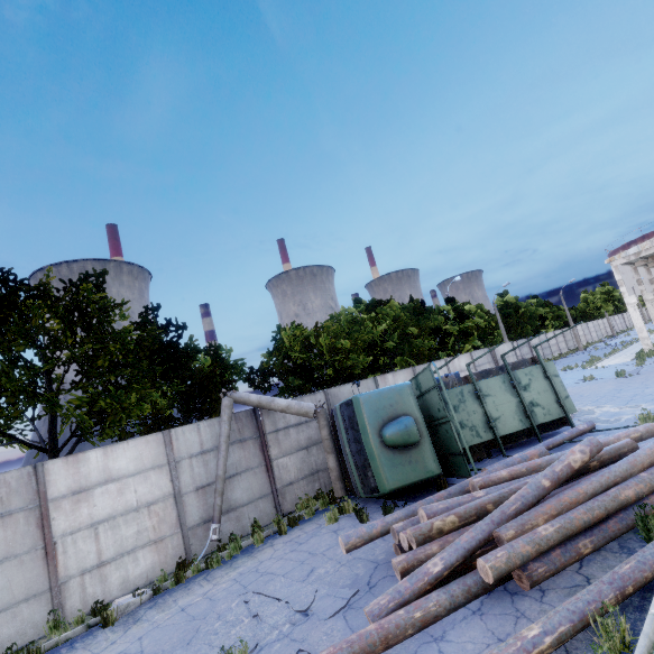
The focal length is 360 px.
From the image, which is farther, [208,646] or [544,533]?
[208,646]

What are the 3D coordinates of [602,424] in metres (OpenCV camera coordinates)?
(9.98, 3.57, 12.64)

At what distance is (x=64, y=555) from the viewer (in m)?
8.61

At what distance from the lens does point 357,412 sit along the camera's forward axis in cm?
1051

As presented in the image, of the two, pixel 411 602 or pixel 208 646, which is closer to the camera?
pixel 411 602

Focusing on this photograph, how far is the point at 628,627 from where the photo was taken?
12.7ft

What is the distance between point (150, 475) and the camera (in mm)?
10136

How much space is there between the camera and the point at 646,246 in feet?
89.6

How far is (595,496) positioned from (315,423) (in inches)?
351

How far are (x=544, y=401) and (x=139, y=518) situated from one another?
13.6m

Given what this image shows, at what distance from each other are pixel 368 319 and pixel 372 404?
33.8 feet

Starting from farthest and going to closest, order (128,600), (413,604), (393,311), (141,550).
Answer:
(393,311), (141,550), (128,600), (413,604)

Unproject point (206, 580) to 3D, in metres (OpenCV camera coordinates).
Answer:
(-2.90, 6.18, 8.66)

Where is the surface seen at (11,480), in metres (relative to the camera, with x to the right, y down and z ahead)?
(-7.42, 3.66, 8.58)

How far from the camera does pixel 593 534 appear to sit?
576 centimetres

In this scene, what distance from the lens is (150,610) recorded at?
25.9 ft

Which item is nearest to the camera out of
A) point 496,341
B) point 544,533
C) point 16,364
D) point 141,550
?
point 544,533

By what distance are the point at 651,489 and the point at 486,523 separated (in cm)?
315

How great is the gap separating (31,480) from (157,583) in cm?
399

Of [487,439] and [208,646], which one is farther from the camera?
[487,439]

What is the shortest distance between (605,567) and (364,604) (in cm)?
385

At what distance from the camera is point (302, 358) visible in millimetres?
17177

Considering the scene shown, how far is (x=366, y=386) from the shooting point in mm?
15464
